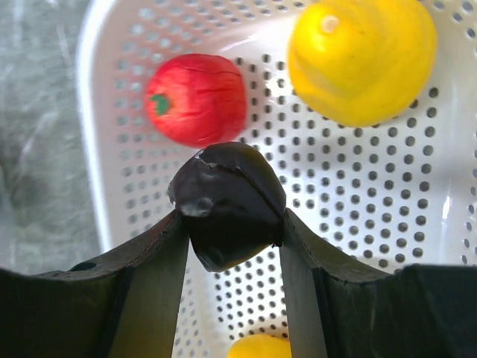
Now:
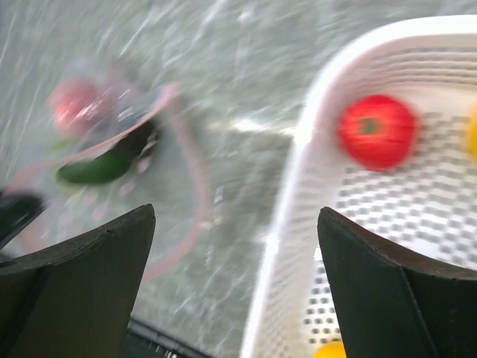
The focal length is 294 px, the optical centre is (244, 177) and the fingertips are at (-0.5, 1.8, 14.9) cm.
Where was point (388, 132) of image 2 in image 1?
[182, 106]
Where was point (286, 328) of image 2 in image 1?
[200, 332]
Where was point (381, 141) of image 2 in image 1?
[180, 118]
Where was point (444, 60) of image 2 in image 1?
out of view
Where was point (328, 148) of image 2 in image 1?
[147, 135]
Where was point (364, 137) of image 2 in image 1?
[163, 117]
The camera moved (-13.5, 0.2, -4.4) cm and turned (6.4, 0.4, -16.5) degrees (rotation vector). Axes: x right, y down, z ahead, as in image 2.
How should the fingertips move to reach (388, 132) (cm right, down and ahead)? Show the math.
Match in image 1: (182, 106)
Lens distortion: small
Without the rotation = (182, 106) rotated by (-6.4, -0.4, 16.5) degrees = (199, 125)
Disparity in x = 199 − 388 = -189 px
Pixels from centre = 199 − 244 = -45 px
Depth = (focal length × move right − pixels from centre × move ahead) ÷ disparity = (294 × (-13.5) − (-45) × (-4.4)) ÷ (-189) = (-3969 − 198) ÷ (-189) = -4167 ÷ (-189) = 22.0 cm
Right of the camera = (x − centre x) × depth ÷ focal length = (388 − 244) × 22.0 ÷ 294 = 10.8 cm
Down from the camera = (y − centre y) × depth ÷ focal length = (132 − 177) × 22.0 ÷ 294 = -3.4 cm
Offset = (right, down, depth) − fingertips = (10.8, -3.4, 22.0) − (-0.5, 1.8, 14.9) = (11.3, -5.2, 7.1) cm
Between the fingers? no
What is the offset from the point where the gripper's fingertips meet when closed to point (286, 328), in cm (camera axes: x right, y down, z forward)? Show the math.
Match in image 1: (200, 332)
Lens distortion: small
Without the rotation = (200, 332) rotated by (-6.4, -0.4, 16.5) degrees = (145, 356)
Disparity in x = 145 − 286 = -141 px
Pixels from centre = 145 − 244 = -99 px
Depth = (focal length × move right − pixels from centre × move ahead) ÷ disparity = (294 × (-13.5) − (-99) × (-4.4)) ÷ (-141) = (-3969 − 435.6) ÷ (-141) = -4404.6 ÷ (-141) = 31.2 cm
Right of the camera = (x − centre x) × depth ÷ focal length = (286 − 244) × 31.2 ÷ 294 = 4.5 cm
Down from the camera = (y − centre y) × depth ÷ focal length = (328 − 177) × 31.2 ÷ 294 = 16.0 cm
Offset = (right, down, depth) − fingertips = (4.5, 16.0, 31.2) − (-0.5, 1.8, 14.9) = (5.0, 14.2, 16.3) cm
Between the fingers? no
